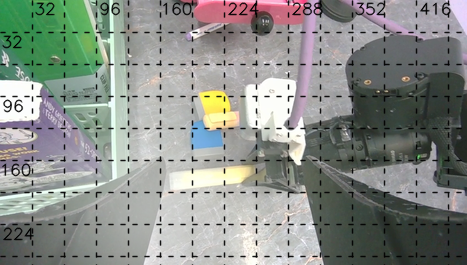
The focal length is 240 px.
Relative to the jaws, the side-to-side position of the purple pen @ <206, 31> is 49 millimeters to the left.
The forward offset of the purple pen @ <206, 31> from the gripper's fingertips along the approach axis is 319 millimeters.
